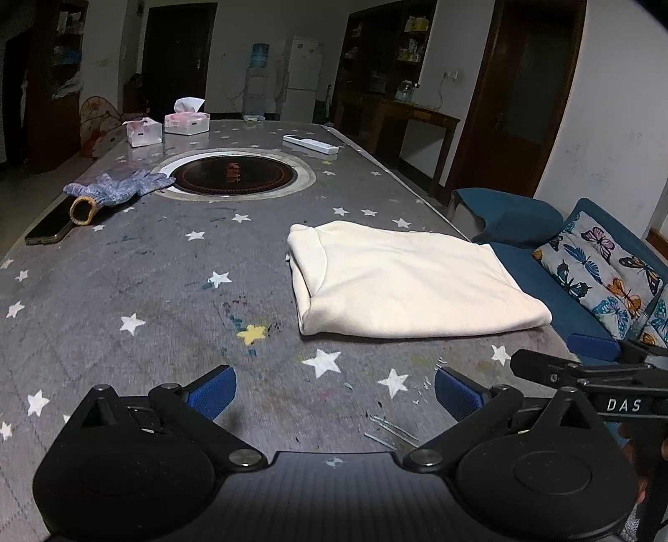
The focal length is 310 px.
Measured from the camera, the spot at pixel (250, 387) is 20.0 centimetres away.
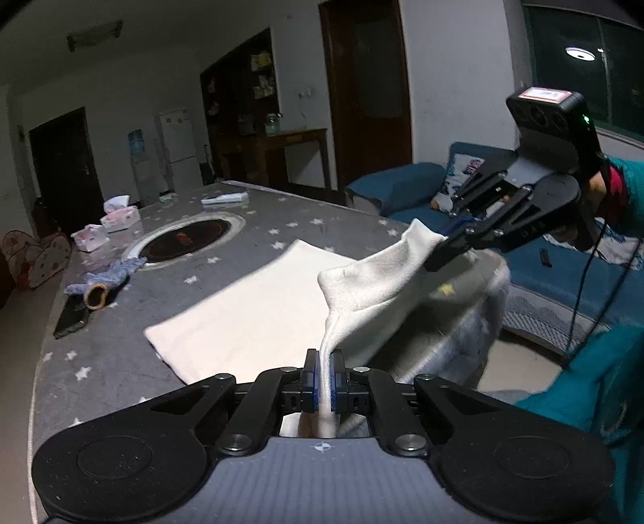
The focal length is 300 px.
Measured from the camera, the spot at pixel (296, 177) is 325.0 centimetres away.
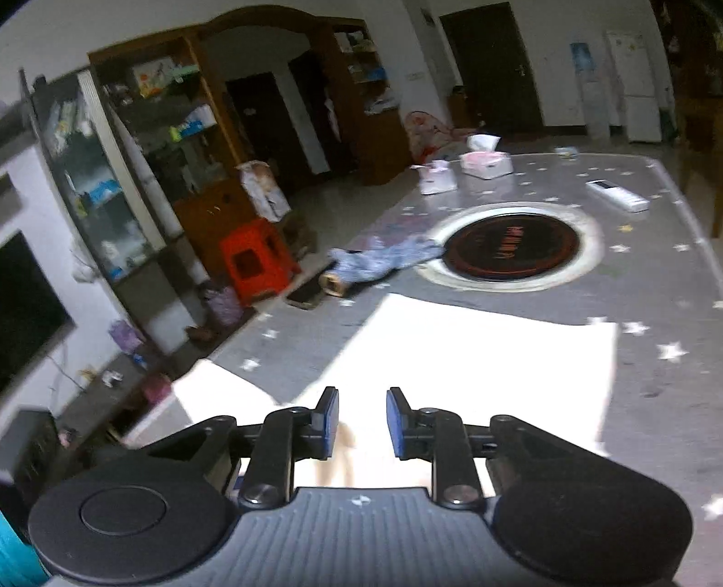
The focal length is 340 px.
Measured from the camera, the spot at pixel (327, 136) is 452.3 centimetres away.
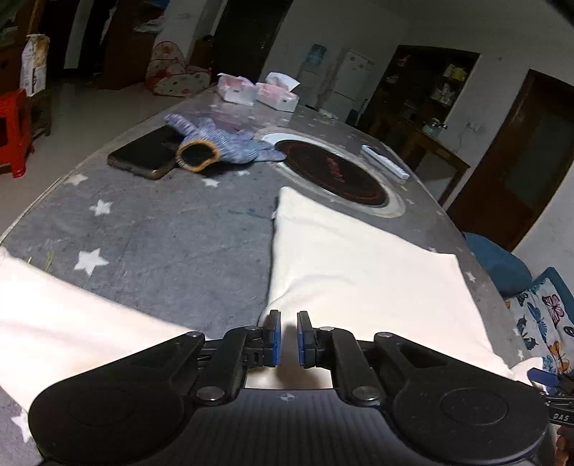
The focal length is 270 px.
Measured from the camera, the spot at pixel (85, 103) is 186.3 centimetres away.
